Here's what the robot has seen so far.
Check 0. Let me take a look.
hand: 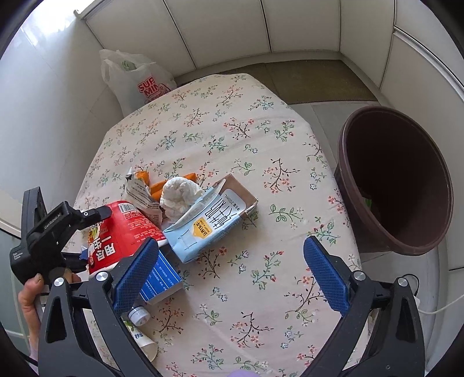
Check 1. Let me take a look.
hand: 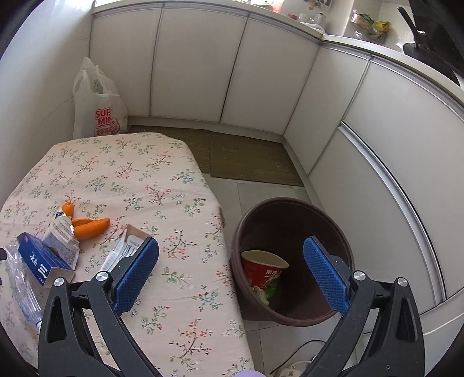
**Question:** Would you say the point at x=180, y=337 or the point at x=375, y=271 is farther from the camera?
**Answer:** the point at x=375, y=271

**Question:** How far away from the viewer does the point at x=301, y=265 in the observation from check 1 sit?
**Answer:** 43.6 cm

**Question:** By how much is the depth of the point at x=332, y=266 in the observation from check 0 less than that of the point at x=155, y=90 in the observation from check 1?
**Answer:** 69.3 cm

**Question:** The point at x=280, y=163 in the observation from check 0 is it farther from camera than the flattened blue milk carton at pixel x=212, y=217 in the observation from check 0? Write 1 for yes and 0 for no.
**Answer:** 1

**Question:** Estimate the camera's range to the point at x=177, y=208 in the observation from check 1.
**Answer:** 32.3 cm

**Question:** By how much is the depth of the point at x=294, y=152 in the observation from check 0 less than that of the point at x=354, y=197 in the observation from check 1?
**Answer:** 25.6 cm

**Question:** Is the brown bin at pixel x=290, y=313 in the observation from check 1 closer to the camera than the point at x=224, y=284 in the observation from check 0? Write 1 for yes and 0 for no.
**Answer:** 0

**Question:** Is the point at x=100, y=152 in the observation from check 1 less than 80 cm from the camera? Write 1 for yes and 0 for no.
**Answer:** 1

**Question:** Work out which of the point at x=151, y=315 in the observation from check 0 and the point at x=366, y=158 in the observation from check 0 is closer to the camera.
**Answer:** the point at x=151, y=315 in the observation from check 0

